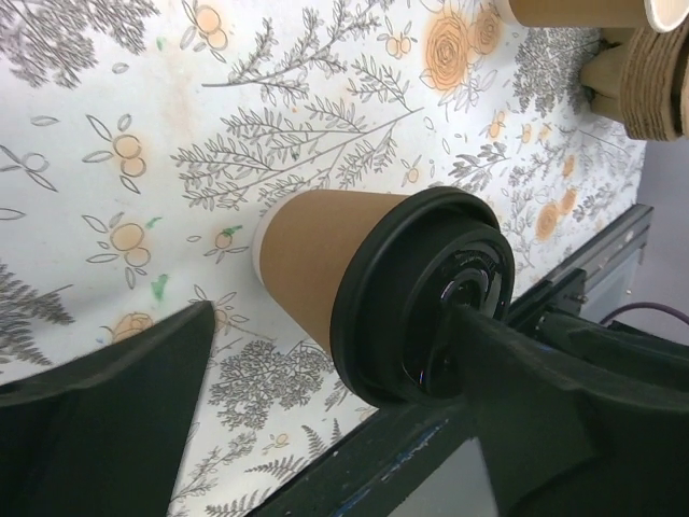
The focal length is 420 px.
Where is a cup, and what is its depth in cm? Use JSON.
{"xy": [367, 268], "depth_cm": 13.4}
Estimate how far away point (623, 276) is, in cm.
61.0
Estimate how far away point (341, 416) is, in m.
0.298
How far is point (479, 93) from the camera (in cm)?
28.9
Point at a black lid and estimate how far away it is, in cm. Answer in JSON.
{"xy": [436, 253], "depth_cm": 13.4}
